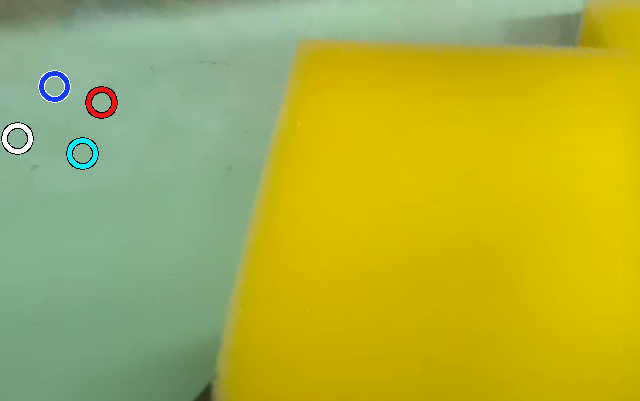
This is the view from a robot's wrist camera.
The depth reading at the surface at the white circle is seven inches.
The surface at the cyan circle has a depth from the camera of seven inches.
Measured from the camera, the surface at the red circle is seven inches away.
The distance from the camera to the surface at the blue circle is seven inches.
